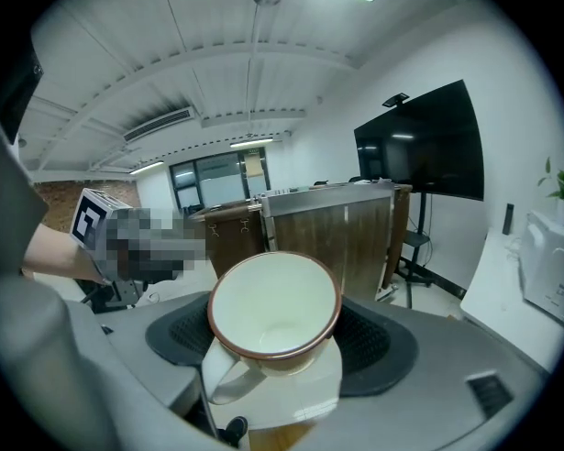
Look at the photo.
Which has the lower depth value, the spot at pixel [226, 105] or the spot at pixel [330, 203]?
spot at pixel [330, 203]
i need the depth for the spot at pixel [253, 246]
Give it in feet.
1.9
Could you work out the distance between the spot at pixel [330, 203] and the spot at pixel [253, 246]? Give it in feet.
1.2
